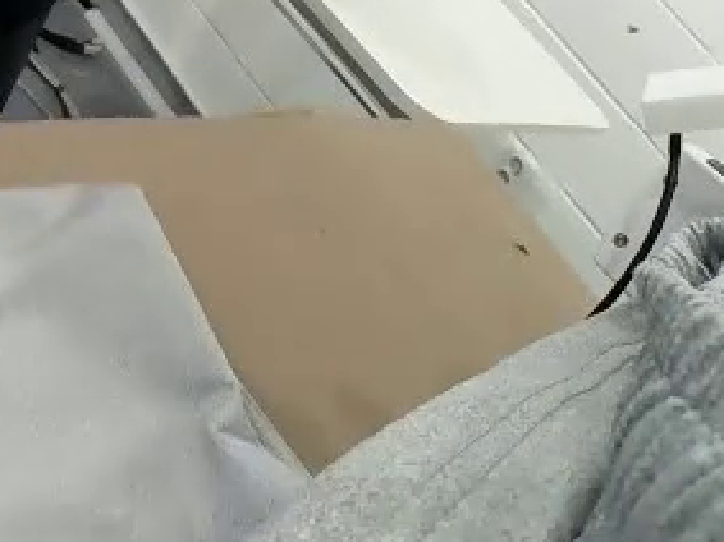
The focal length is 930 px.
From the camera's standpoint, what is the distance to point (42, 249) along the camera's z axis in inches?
14.46

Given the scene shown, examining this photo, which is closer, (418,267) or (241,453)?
(241,453)

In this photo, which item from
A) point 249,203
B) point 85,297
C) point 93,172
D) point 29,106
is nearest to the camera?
point 85,297

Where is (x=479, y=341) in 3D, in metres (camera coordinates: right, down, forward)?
(0.072, 0.043, 0.565)

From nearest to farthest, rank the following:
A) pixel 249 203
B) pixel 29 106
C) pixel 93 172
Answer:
pixel 93 172 → pixel 249 203 → pixel 29 106

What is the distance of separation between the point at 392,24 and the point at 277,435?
0.610 m

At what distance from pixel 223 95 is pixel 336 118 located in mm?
1539

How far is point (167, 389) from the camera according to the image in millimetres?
366

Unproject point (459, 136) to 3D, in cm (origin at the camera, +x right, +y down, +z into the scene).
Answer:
(8.2, -11.7, 79.3)

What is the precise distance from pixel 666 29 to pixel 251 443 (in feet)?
4.724

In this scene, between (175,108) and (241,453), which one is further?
(175,108)

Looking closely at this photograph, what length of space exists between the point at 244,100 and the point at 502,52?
1.092m

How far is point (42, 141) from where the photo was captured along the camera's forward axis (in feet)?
1.386

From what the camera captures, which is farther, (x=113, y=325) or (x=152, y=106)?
(x=152, y=106)

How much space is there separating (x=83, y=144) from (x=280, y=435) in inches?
6.92

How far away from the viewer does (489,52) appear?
3.516 ft

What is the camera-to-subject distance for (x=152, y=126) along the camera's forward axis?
490mm

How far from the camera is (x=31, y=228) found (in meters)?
0.370

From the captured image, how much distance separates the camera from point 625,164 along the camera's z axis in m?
1.693

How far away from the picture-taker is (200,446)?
358 mm

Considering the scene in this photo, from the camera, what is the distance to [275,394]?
408 mm

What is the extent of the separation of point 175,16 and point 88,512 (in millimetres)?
2007

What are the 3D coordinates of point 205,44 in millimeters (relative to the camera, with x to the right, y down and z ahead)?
(-369, -536, 2127)
